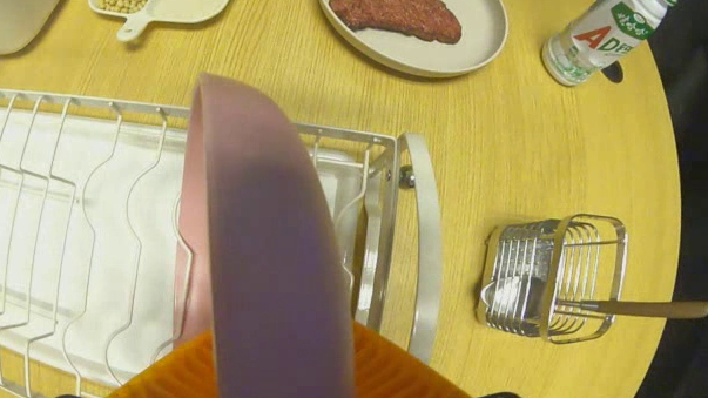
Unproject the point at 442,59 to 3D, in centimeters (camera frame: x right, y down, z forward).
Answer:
(9.2, -15.4, 35.1)

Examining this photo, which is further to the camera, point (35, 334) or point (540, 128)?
point (540, 128)

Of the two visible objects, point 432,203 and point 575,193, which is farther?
point 575,193

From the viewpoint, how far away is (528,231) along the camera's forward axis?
0.28 m

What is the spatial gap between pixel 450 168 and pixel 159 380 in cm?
29.6

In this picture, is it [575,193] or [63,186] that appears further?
[575,193]

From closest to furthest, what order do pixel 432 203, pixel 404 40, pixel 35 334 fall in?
pixel 432 203 < pixel 35 334 < pixel 404 40

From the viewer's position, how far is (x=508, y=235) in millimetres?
296

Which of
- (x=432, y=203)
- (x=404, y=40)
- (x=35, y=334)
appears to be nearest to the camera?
(x=432, y=203)

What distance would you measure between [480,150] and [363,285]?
178 millimetres

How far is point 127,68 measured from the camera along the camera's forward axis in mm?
289

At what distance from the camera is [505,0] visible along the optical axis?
1.354 feet

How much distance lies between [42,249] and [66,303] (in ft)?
0.18

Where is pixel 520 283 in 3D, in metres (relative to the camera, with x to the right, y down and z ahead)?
(0.130, 0.076, 0.272)

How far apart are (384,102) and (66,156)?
0.29 meters

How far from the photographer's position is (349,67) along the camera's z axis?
335 mm

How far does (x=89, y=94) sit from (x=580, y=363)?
582mm

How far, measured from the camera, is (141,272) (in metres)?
0.26

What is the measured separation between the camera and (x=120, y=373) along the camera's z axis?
233 mm

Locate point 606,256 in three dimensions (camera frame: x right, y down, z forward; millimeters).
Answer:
(282, 78, 356)

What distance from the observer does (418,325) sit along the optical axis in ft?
0.52

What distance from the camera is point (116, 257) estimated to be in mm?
253

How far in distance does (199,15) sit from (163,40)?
0.04 m
